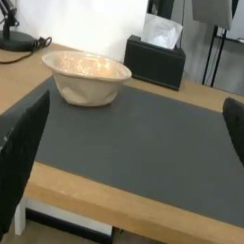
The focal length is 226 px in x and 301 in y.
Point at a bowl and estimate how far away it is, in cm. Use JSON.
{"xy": [87, 83], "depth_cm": 48.3}
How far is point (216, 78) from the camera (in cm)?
287.9
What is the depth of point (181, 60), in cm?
73.5
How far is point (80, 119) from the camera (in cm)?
47.7
